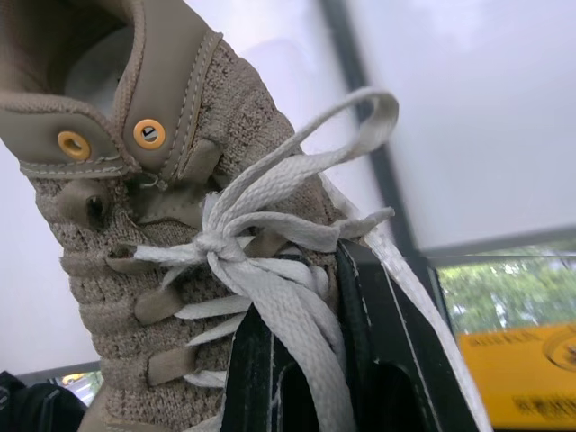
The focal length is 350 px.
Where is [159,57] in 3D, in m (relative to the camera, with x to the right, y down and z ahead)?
(-0.032, -0.041, 0.089)

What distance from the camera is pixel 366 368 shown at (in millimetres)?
61

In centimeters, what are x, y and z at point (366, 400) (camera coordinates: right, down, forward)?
(1.4, 3.1, 6.1)

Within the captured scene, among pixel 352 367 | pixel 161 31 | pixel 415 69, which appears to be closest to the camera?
pixel 352 367

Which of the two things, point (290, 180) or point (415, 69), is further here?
point (415, 69)

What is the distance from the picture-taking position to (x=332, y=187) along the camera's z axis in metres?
0.11

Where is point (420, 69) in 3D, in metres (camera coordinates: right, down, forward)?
(0.240, -0.268, 0.623)

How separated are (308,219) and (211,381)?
0.165ft

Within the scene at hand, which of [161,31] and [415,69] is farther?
[415,69]

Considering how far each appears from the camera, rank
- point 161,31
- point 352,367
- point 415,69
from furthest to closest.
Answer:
point 415,69, point 161,31, point 352,367

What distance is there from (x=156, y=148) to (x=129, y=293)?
0.04 metres

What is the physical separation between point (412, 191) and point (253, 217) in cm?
67.7

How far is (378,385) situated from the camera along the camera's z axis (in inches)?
2.39

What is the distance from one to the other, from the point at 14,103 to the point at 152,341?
0.217ft

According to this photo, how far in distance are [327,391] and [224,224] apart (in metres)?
0.04

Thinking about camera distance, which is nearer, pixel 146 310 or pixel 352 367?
pixel 352 367

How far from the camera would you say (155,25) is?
0.09 metres

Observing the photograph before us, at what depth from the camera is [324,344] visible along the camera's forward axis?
0.07 meters

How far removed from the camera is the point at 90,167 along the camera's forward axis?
0.278 feet

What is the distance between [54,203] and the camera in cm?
9.0

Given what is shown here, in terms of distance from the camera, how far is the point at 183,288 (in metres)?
0.10

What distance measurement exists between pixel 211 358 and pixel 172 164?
53mm

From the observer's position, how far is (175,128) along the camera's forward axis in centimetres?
9.1
